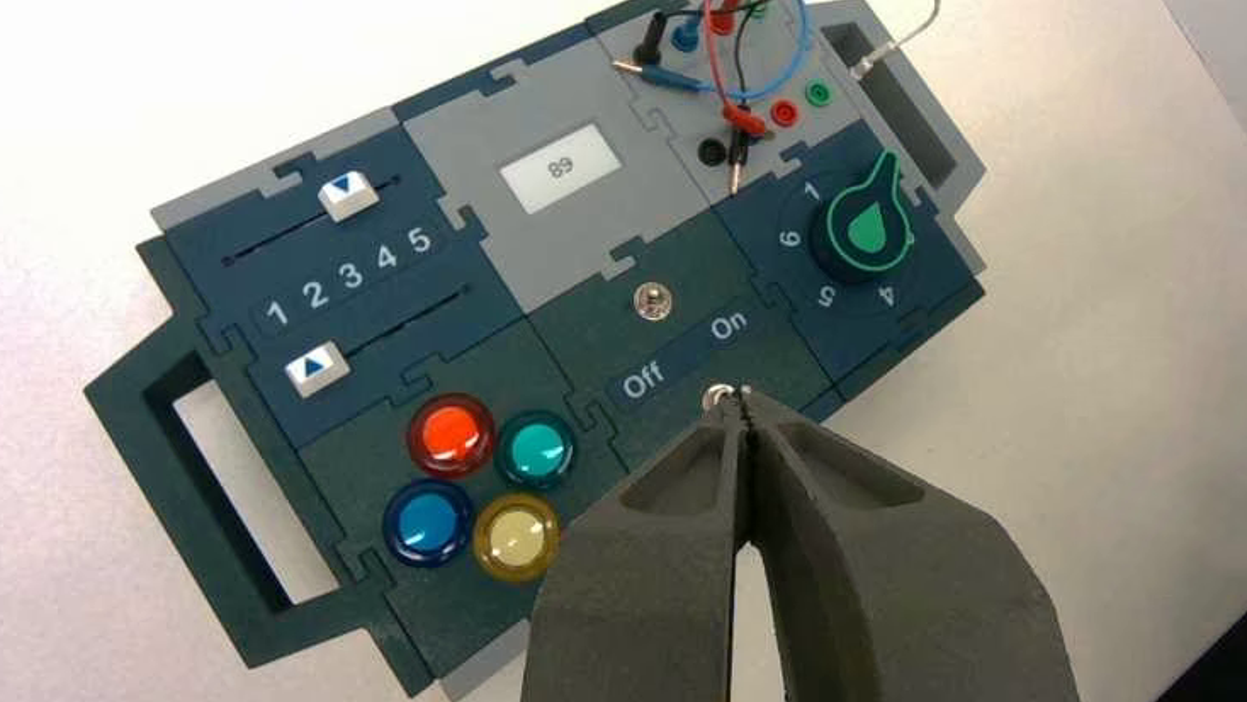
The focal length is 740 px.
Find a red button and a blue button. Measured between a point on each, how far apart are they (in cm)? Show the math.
Red button: at (449, 435), depth ≈ 28.2 cm
Blue button: at (428, 509), depth ≈ 27.4 cm
Difference in the image plane ≈ 2.6 cm
Depth difference = 28.2 − 27.4 = 0.8 cm
Straight-line distance = √(difference in the image plane² + depth difference²) = √(2.6² + 0.8²) = 2.7 cm
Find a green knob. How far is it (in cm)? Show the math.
Location: (863, 237)
Edge pixels: (824, 269), (901, 199)
Apparent span = √((901 − 824)² + (269 − 199)²) = 104 px
Actual span ≈ 5.0 cm
Depth = focal length × actual span / apparent span = 740 × 5.0 / 104 = 35.6 cm
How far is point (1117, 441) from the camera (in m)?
0.473
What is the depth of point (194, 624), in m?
0.322
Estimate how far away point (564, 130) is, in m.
0.337
